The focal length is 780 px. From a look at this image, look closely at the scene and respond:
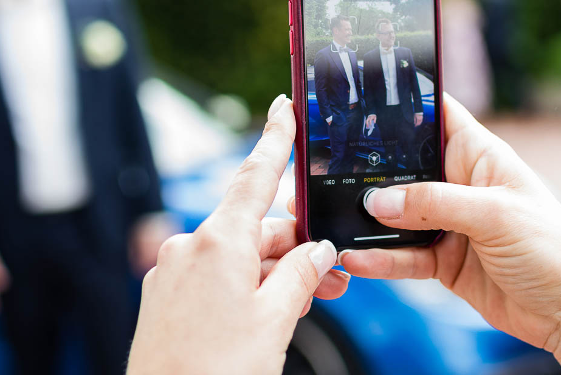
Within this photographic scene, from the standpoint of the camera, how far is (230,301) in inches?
34.0

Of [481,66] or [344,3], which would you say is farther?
[481,66]

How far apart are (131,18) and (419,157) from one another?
2.02 meters

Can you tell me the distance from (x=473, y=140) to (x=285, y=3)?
843 centimetres

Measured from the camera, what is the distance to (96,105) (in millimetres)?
2594

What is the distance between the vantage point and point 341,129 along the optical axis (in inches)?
47.8

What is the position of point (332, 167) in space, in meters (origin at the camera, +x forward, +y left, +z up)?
(1.22, -0.08, 0.03)

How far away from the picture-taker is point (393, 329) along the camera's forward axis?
237 centimetres

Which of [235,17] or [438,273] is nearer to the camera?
[438,273]

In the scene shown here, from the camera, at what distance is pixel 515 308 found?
1193 mm

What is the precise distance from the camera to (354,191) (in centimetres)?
124

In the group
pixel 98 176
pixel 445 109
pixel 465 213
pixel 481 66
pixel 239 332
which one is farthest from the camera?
pixel 481 66

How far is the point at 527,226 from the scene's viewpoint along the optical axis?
1.07m

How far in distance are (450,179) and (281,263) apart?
16.8 inches

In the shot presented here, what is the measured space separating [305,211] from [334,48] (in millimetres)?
256

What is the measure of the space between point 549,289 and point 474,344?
4.25ft

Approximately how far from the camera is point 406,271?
1.27 metres

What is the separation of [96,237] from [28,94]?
20.5 inches

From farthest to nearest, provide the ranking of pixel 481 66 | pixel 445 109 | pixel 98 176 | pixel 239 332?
pixel 481 66
pixel 98 176
pixel 445 109
pixel 239 332

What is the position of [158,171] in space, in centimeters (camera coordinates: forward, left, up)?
(283, 44, 6)

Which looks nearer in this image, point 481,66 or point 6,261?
point 6,261

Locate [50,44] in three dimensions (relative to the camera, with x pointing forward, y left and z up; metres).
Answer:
(2.63, 0.77, 0.48)

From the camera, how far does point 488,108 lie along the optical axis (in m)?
9.98
